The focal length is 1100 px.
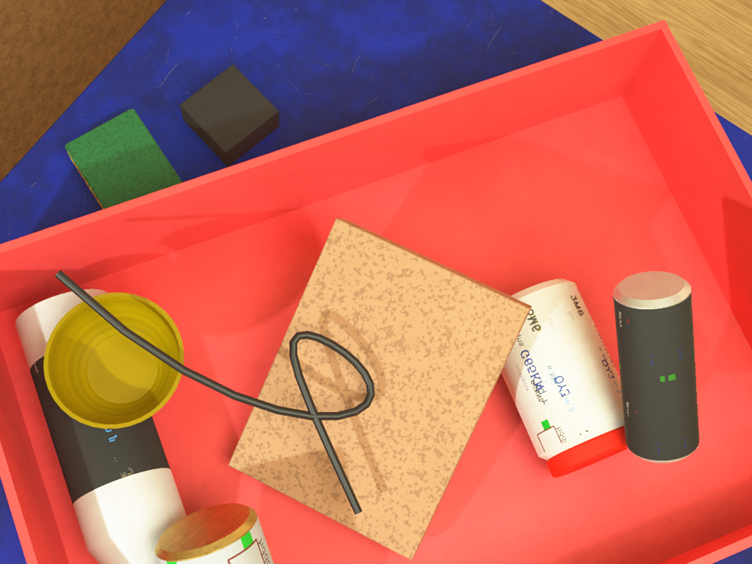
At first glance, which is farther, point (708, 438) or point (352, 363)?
point (708, 438)

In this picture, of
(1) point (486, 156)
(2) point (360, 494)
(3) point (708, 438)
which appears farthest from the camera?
(1) point (486, 156)

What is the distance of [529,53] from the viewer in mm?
1020

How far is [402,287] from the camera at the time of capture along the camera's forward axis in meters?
0.824

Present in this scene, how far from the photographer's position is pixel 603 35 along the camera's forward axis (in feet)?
5.717

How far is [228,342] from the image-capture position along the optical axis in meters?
0.915

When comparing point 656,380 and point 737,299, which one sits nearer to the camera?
point 656,380

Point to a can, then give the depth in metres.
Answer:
(657, 366), 0.764 metres

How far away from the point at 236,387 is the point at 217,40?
0.324 meters

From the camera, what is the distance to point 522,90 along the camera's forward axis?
0.905m

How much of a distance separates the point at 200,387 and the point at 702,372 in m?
0.421

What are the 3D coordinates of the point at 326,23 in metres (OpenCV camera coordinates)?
(-0.046, -0.239, 1.017)

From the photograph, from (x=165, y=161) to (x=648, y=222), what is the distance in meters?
0.424

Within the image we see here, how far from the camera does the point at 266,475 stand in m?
0.855

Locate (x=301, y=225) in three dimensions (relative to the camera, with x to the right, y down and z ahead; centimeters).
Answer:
(-6.4, -4.9, 95.1)

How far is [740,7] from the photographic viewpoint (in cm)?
177.5

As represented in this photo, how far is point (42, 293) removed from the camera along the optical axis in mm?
907

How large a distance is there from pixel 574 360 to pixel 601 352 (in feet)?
0.092
